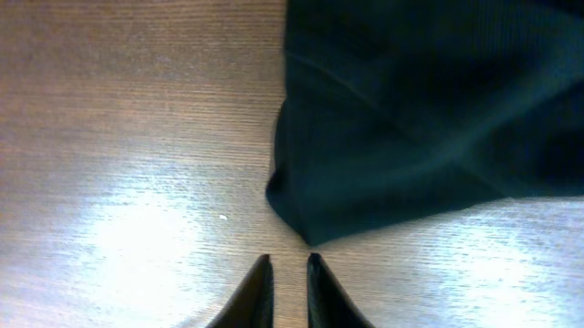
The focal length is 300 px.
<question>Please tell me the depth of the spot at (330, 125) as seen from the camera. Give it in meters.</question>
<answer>About 0.170 m.</answer>
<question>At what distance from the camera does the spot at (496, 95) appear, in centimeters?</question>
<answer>About 14.7 cm.</answer>
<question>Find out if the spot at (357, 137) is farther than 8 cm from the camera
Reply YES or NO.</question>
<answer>YES.</answer>
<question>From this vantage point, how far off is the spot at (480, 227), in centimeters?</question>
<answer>About 18.2 cm.</answer>
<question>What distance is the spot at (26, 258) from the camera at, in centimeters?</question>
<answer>About 24.7 cm.</answer>
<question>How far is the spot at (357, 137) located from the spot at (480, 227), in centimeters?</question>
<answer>About 9.8 cm.</answer>
